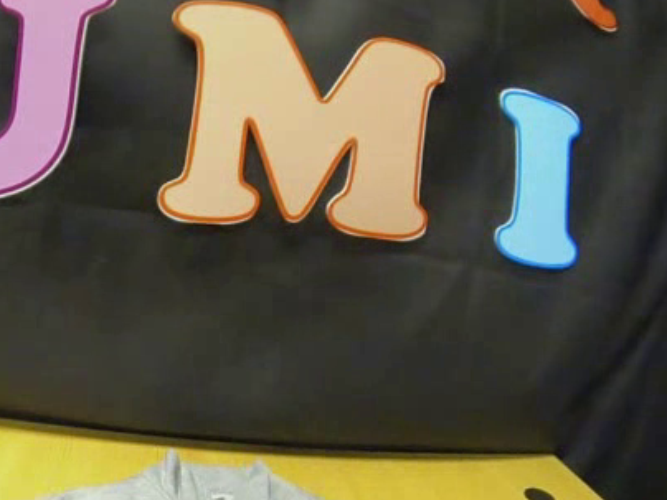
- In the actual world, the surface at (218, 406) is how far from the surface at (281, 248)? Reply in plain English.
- I get 23.7 centimetres.
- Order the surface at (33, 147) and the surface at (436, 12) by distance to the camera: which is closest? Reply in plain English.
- The surface at (33, 147) is in front.
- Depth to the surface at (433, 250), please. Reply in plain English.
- That's 67.8 centimetres.
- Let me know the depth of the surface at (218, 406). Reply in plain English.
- Estimated at 62.1 centimetres.
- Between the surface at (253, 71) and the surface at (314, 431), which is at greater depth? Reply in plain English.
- It's the surface at (314, 431).
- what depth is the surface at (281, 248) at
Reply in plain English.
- Looks like 61.4 centimetres.
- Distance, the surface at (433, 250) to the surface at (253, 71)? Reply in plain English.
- I'd say 32.2 centimetres.
